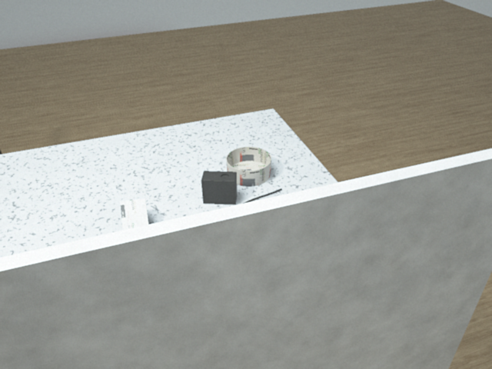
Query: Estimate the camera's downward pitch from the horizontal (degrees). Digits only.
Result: 36
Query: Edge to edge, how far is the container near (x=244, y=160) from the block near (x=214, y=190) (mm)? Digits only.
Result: 39
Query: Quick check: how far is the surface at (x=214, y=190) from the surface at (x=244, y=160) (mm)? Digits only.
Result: 211
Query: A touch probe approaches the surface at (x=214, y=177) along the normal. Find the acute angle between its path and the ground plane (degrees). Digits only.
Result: 88
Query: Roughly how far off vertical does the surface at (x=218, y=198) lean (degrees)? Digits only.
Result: 0
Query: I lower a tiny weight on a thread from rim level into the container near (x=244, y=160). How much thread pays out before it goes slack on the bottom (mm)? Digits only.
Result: 48
